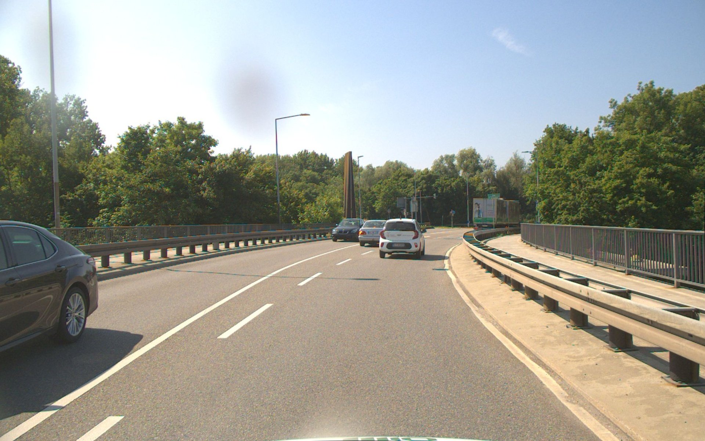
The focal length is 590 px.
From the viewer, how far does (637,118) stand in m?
69.6

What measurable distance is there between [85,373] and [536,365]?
4.63 m

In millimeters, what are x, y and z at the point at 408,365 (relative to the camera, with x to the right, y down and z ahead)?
(538, 1513, 6337)

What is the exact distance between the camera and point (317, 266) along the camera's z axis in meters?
19.1

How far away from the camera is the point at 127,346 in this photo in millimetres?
7260

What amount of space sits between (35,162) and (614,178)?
50989mm

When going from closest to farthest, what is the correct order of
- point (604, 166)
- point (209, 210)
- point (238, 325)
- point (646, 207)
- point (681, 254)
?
point (238, 325) < point (681, 254) < point (209, 210) < point (646, 207) < point (604, 166)

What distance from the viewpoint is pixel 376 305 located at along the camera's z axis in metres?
10.8

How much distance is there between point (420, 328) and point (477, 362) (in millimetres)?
2059

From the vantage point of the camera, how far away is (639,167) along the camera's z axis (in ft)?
188

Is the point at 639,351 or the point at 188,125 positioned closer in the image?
the point at 639,351

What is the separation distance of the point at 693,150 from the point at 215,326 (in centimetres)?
7211

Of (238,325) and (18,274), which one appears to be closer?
(18,274)

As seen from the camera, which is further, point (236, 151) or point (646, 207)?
point (646, 207)

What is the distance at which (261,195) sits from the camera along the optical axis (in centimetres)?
4399

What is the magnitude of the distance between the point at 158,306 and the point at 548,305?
21.6 feet

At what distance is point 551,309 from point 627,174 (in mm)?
49587

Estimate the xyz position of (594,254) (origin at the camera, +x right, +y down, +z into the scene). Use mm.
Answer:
(6223, 941, 15612)

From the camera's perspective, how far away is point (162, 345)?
737cm

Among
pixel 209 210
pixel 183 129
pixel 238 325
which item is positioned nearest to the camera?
pixel 238 325

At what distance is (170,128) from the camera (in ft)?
148

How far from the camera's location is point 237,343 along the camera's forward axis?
745 centimetres

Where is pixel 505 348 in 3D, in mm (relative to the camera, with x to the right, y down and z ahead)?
(1777, 1517, 7186)
